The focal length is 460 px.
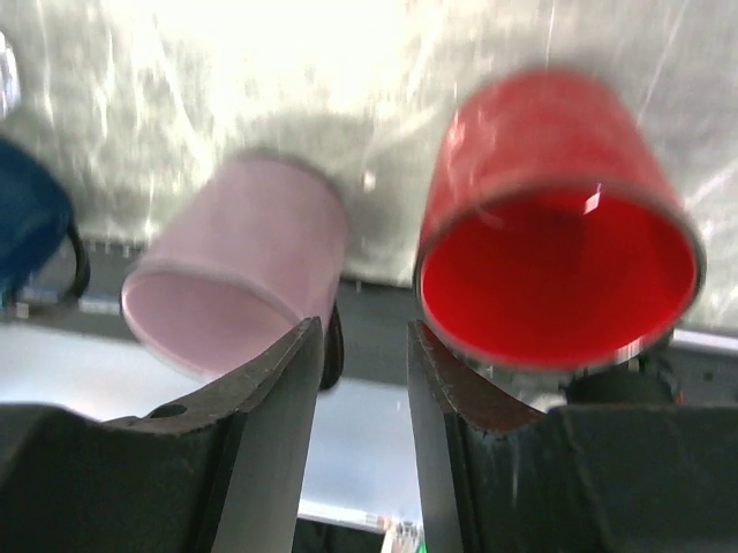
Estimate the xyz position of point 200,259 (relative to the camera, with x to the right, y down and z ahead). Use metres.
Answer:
(-0.066, -0.005, 0.168)

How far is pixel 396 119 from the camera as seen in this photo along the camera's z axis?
20.4 centimetres

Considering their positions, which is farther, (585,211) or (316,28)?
(585,211)

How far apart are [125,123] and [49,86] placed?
0.038 metres

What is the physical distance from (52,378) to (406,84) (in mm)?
499

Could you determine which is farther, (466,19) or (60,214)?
(60,214)

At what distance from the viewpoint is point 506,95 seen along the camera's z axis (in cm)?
16.6

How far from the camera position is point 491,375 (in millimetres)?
320

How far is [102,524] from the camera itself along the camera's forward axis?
0.137 feet

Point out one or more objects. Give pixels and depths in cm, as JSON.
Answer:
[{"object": "mauve mug", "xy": [236, 271], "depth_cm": 17.0}, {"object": "navy mug", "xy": [29, 230], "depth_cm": 24.7}]

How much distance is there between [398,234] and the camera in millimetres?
253

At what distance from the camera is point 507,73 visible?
181 millimetres

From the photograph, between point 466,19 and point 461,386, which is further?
point 466,19

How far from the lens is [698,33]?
16.1 centimetres

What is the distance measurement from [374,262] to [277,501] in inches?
7.43

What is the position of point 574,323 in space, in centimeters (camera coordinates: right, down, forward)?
(7.7, 1.9, 17.7)

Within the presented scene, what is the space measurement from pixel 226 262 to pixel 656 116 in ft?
0.597

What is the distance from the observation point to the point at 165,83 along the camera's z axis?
210 mm
